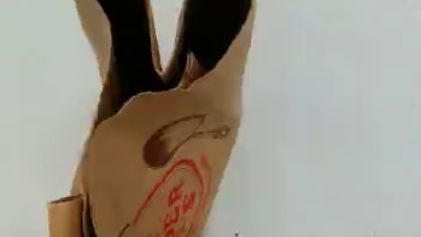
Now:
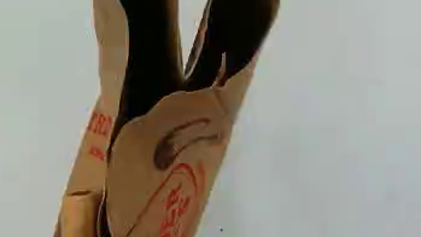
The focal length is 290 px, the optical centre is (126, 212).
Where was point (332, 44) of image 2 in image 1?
out of view
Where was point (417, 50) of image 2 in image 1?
out of view
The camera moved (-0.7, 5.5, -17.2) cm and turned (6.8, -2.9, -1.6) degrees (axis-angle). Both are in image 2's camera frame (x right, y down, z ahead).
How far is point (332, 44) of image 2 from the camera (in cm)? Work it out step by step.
Same point in image 1: out of view, so can't triangulate
Depth by eye ≈ 52.5 cm
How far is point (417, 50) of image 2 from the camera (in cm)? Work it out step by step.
Same point in image 1: out of view, so can't triangulate
Depth by eye ≈ 50.8 cm
